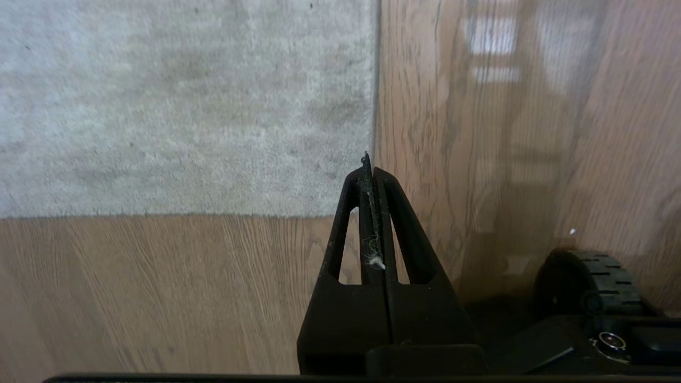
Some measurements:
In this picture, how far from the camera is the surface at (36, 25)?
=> 423mm
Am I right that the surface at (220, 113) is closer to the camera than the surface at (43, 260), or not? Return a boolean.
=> True
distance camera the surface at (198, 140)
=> 473mm
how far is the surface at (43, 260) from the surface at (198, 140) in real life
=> 380mm
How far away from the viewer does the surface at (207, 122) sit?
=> 463mm
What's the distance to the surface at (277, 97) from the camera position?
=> 445mm
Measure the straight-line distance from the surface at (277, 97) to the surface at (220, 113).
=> 82mm
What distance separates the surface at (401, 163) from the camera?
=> 490mm
